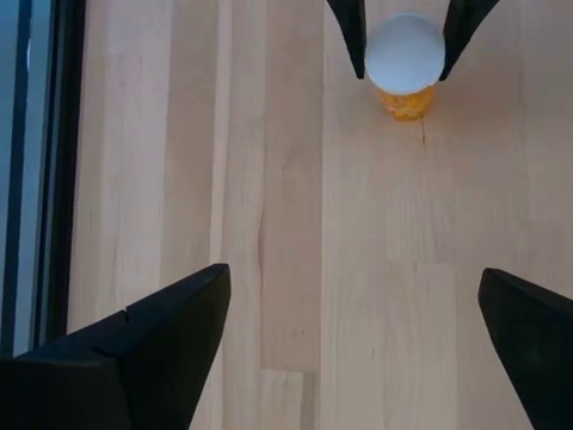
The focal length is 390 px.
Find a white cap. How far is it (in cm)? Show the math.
Pixel: (406, 43)
Endpoints: (365, 54), (444, 54)
Apparent size = 444 - 365 = 79 px
Real size ~ 4.3 cm
Depth = focal length * real size / apparent size = 390 * 4.3 / 79 = 21.2 cm
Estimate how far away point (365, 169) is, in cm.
28.5
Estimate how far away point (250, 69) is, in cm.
31.9
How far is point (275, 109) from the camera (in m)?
0.31
